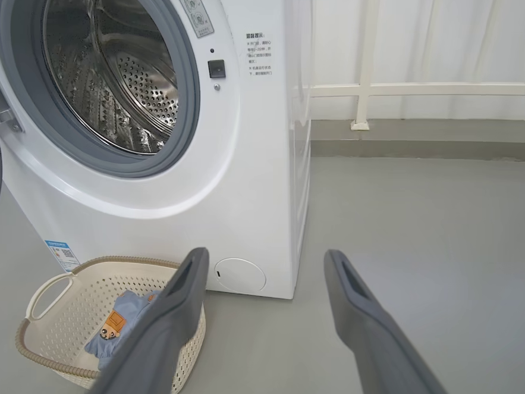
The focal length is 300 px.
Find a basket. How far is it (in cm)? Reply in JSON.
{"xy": [55, 333], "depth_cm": 51.0}
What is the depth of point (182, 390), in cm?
48.2
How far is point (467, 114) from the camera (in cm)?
115.7
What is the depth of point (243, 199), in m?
0.467
